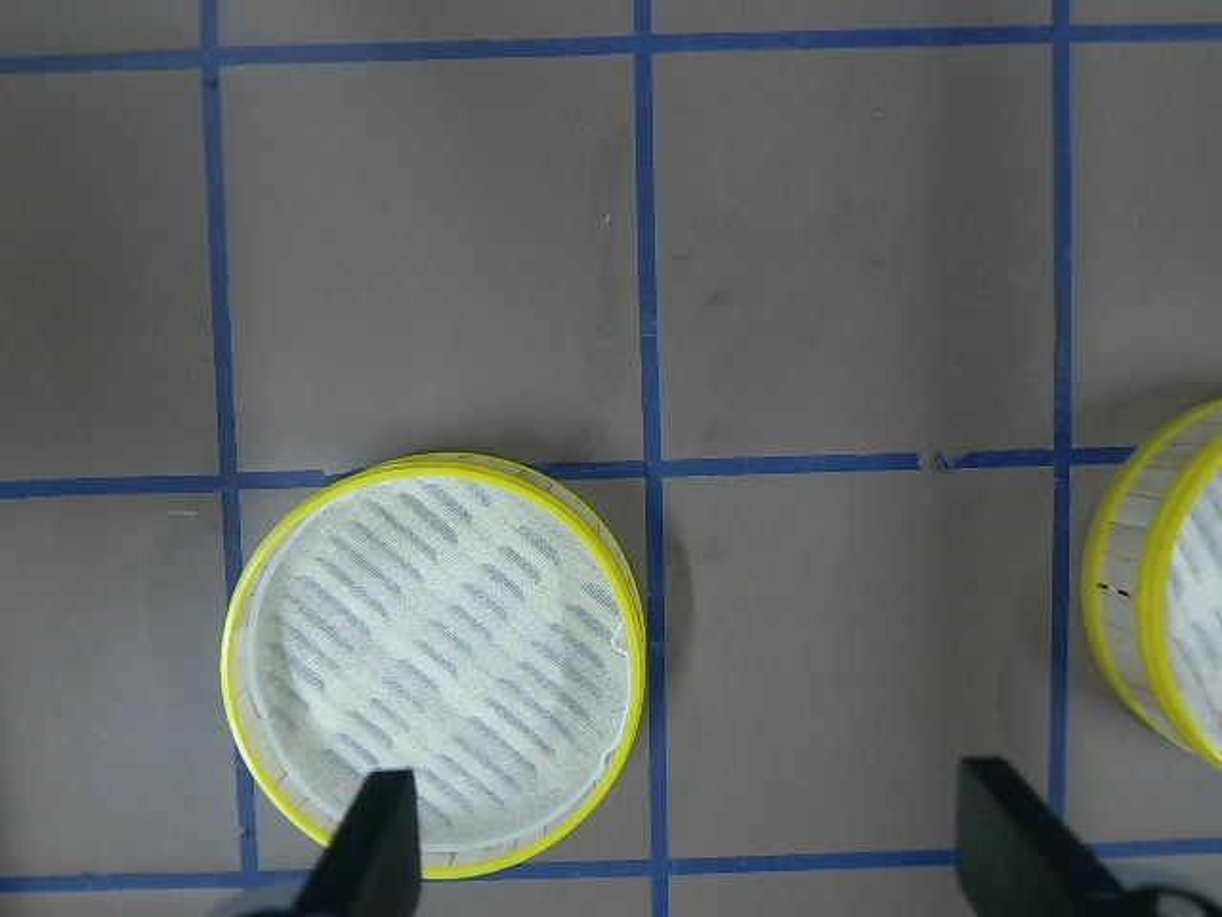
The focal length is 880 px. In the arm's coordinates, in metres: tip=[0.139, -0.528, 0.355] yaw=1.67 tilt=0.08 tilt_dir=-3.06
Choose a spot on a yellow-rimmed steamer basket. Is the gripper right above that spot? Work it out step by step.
Yellow-rimmed steamer basket: pixel (434, 661)
Where the gripper would land: (638, 551)
Gap right in the image ≈ -0.115 m
Gap up in the image ≈ -0.057 m
Image right, in the arm's axes = (cos(yaw), sin(yaw)) = (cos(1.67), sin(1.67)) = (-0.099, 0.995)
Image up, in the arm's axes = (-sin(yaw), cos(yaw)) = (-0.995, -0.099)
Move = gap right × image right + gap up × image up = -0.115 × (-0.099, 0.995) + (-0.057) × (-0.995, -0.099) = (0.068, -0.109) m
Goal = tip + move = (0.139, -0.528) + (0.068, -0.109) = (0.207, -0.637) m
Distance to move = √(0.068² + (-0.109)²) = 0.128 m
Lined up (within 0.02 m)? 0.128 ≥ 0.02, so no
